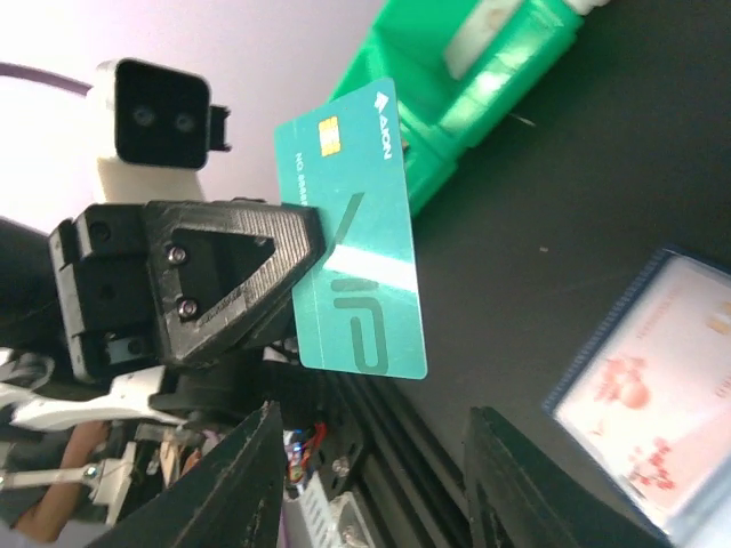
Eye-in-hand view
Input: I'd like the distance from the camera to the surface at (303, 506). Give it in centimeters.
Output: 42.0 cm
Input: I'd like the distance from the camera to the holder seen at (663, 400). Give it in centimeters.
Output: 18.2 cm
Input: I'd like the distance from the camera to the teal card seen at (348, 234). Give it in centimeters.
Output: 13.3 cm
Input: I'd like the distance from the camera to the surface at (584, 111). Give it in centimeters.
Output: 27.6 cm
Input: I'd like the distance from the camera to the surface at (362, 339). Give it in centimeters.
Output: 13.3 cm
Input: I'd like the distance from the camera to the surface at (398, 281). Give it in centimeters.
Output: 12.3 cm
